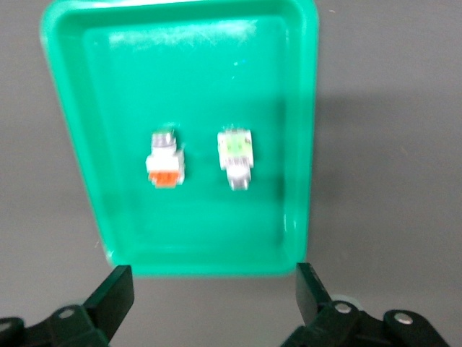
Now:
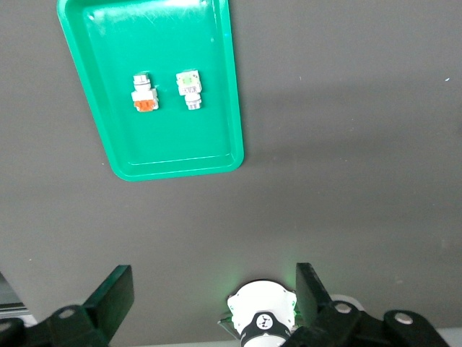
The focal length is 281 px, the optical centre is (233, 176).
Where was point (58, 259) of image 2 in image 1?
out of view
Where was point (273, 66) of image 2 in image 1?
[367, 131]
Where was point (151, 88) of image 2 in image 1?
[177, 151]
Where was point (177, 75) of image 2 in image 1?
[220, 137]
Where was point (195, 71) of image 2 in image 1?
[248, 133]
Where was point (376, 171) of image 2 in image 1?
out of view
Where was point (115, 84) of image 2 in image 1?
[124, 141]
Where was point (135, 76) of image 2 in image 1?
[154, 135]
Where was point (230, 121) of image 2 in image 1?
[291, 207]
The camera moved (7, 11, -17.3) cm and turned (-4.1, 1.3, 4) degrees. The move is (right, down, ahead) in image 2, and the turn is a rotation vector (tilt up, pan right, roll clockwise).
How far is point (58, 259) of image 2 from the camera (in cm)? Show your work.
In image 1: out of view, so can't triangulate
Depth by eye: about 70.4 cm
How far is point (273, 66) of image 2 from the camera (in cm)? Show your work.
In image 1: (367, 131)
Lens distortion: small
With the camera's turn undone = (367, 131) rotated by (4.1, -1.3, -4) degrees = (357, 102)
Disparity in x = 357 - 273 = 84 px
Pixels from centre = 357 - 233 = 124 px
Depth = (focal length * move right - pixels from centre * move ahead) / disparity = (281 * 7 - 124 * (-17.3)) / 84 = (1967 - (-2145.2)) / 84 = 4112.2 / 84 = 49.0 cm
